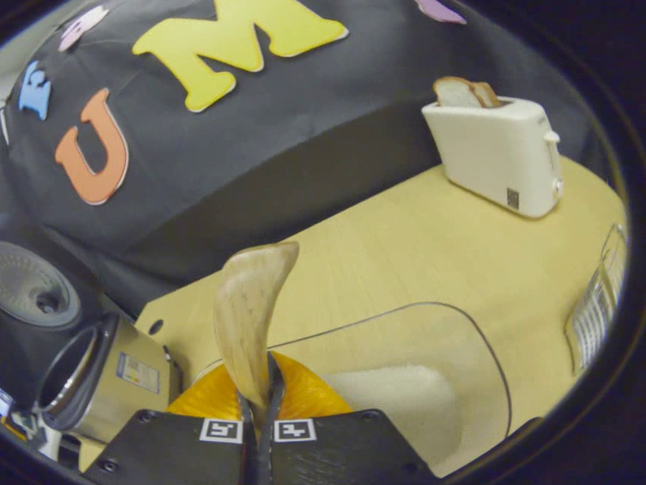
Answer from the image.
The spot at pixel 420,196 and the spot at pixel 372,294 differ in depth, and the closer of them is the spot at pixel 372,294.
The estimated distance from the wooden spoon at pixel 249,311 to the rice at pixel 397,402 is 19 centimetres.
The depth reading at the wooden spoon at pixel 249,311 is 9 centimetres.
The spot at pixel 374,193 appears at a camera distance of 53 centimetres.
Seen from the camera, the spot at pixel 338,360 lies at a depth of 25 centimetres.
